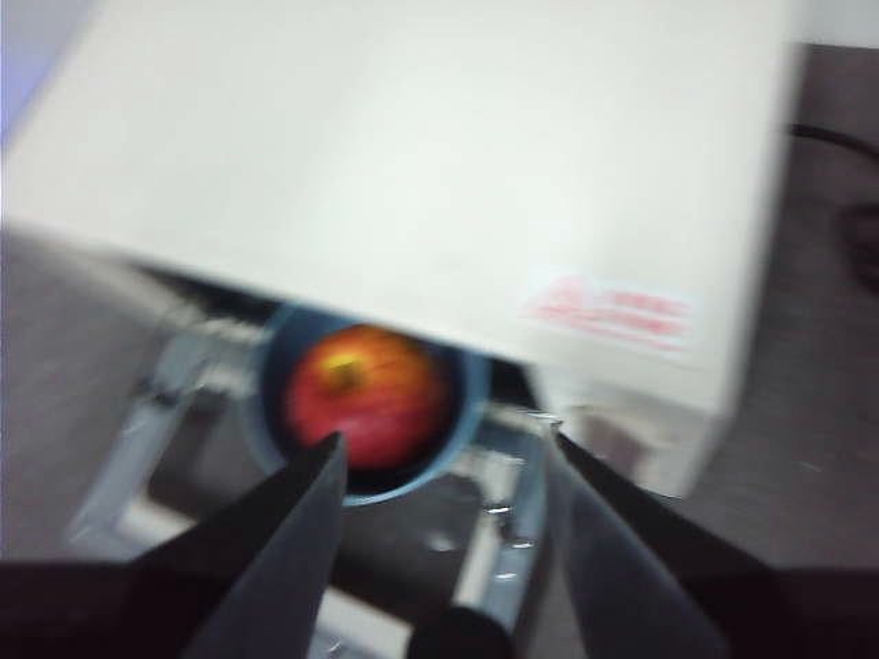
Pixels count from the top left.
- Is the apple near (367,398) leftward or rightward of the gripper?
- left
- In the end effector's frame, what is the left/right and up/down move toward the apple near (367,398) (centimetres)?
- left: 3.9 cm; down: 6.7 cm
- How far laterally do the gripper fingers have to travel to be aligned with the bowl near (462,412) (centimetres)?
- right: 0.6 cm
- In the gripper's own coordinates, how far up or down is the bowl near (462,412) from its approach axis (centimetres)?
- down: 7.5 cm
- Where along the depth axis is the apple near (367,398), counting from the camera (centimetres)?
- 29.8 cm
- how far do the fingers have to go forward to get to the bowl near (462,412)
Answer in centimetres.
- 15.0 cm
